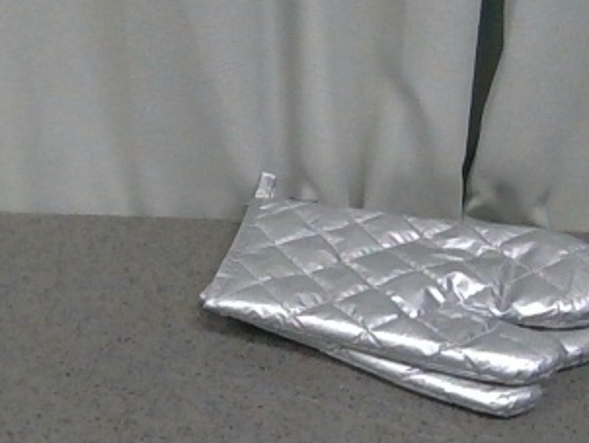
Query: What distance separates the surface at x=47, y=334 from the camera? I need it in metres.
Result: approx. 0.501m
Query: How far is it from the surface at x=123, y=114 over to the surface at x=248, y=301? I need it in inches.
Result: approx. 7.8in
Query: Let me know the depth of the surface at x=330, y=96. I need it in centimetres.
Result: approx. 61.2cm
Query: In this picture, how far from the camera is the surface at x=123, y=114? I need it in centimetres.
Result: approx. 60.1cm
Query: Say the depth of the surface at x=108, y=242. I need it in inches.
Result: approx. 23.9in
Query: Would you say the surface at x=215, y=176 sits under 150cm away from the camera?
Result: yep
